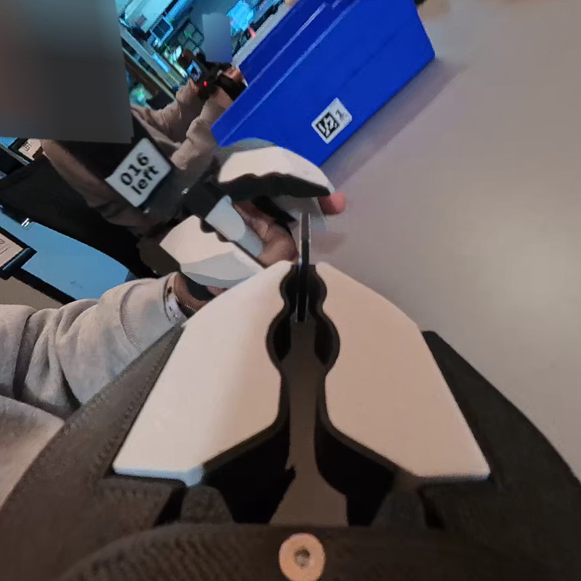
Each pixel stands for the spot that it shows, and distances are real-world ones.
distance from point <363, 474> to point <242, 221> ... 217 mm.
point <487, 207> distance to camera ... 237 mm.
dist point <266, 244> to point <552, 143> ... 189 mm.
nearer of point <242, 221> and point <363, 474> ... Point <363, 474>.
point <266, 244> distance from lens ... 274 mm.
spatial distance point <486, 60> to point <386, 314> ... 361 mm.
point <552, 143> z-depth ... 230 mm.
